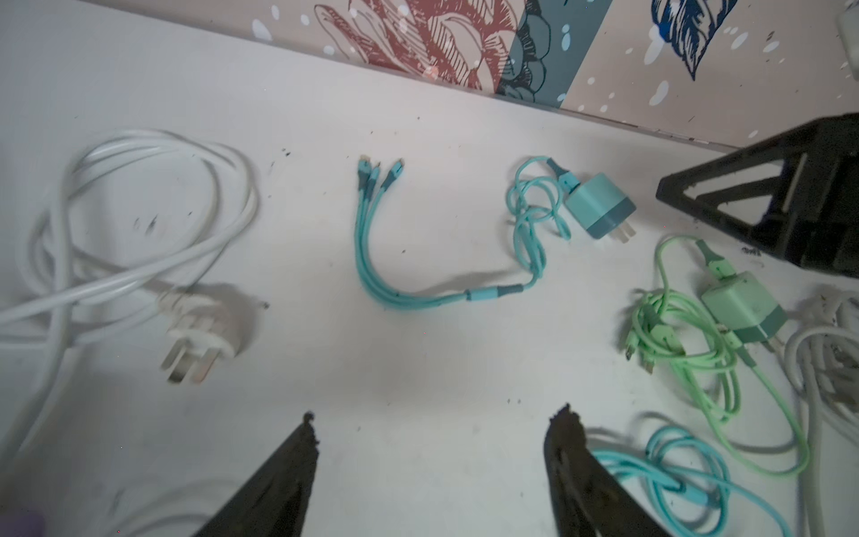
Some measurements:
Prompt: Along the approach vector, what's the offset from the TCP to the teal two-prong charger plug near (597,204) (cm)?
Response: 19.6

Prompt: Should you shift left or right to be lined up with the teal two-prong charger plug near (597,204)?
Response: right

Prompt: Gripper-frame vertical error to the teal two-prong charger plug near (597,204) (cm)?
Response: 1.1 up

Prompt: How far does the hand need to go straight ahead to be even with the green charger block near (741,303) (cm)?
Response: 14.1

Prompt: What's the sideways correction so the jaws line up with the green charger block near (741,303) (cm)?
Response: 25.9 to the right

